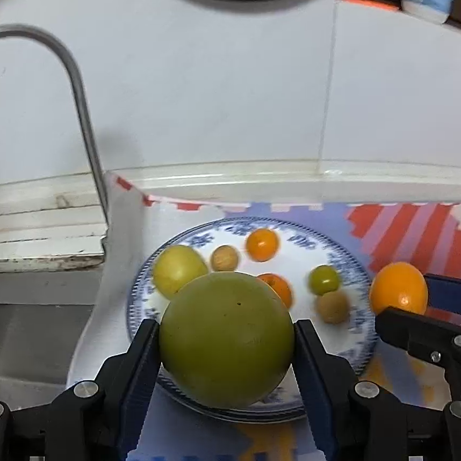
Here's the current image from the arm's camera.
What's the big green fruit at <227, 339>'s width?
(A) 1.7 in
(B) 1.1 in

(A)

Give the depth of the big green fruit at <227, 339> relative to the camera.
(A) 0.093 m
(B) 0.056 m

(A)

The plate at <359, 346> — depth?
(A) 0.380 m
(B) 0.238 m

(B)

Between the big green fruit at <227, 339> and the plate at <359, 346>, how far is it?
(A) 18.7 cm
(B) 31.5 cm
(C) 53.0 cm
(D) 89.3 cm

(A)

